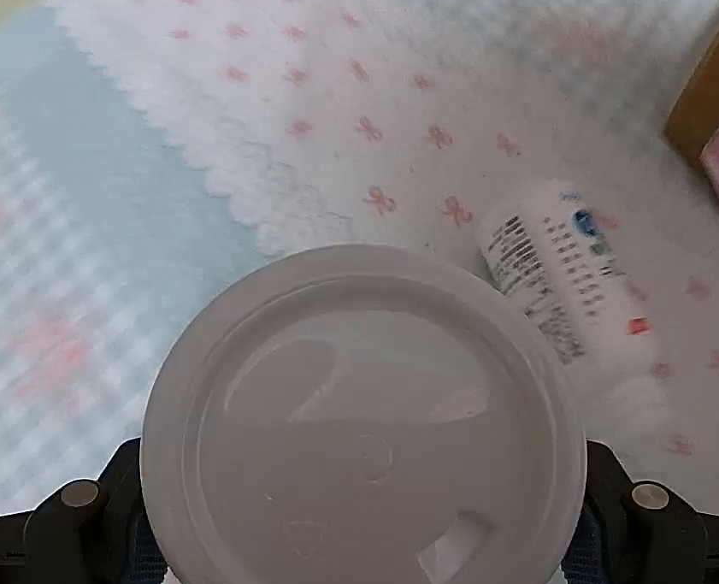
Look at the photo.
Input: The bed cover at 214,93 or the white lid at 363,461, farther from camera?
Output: the bed cover
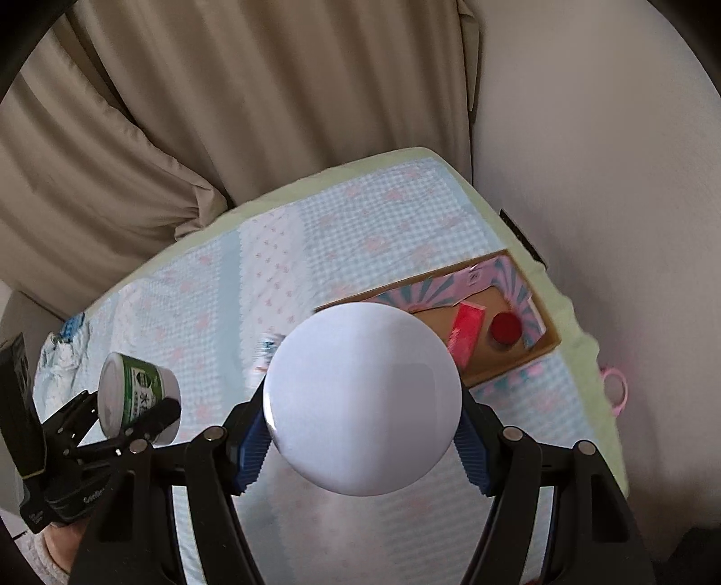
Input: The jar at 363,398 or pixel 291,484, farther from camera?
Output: pixel 291,484
